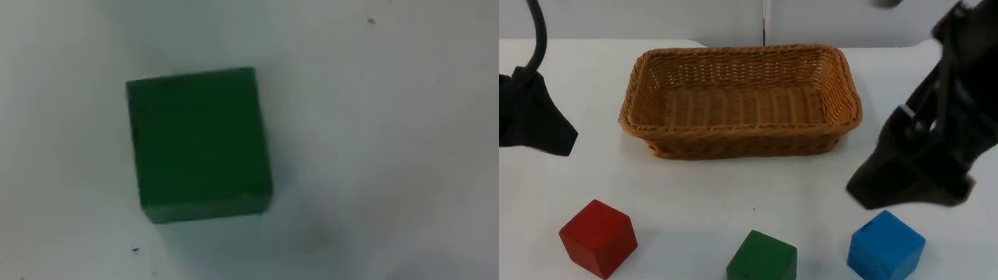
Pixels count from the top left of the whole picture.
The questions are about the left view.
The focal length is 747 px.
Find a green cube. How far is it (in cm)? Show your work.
Position in the image: (197, 144)
Opposite edges: (135, 153), (265, 138)
Span in the image = √((265 − 135)² + (153 − 138)²) = 131 px
Actual span ≈ 4.9 cm
Depth = focal length × actual span / span in the image = 747 × 4.9 / 131 = 27.9 cm
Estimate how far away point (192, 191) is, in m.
0.274
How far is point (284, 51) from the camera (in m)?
0.331
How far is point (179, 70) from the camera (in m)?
0.331
